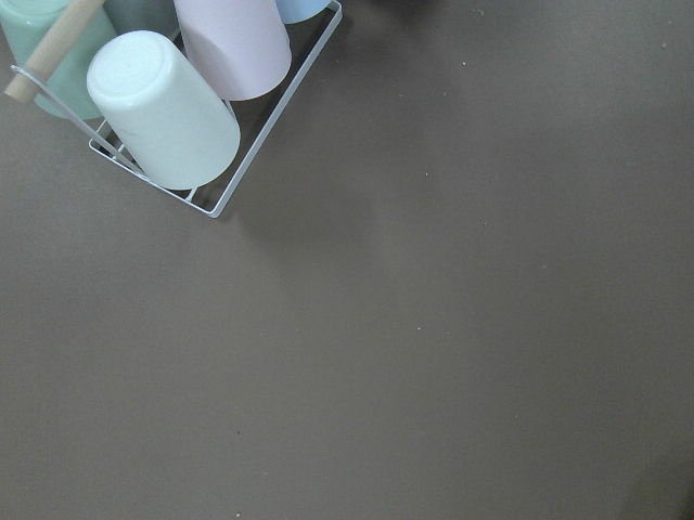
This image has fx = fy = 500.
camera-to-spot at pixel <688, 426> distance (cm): 39.3
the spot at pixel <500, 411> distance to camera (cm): 40.0
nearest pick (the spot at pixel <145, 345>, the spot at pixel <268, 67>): spot at pixel <268, 67>
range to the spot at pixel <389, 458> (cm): 39.7
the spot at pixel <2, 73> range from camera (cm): 47.6
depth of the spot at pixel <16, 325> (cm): 42.7
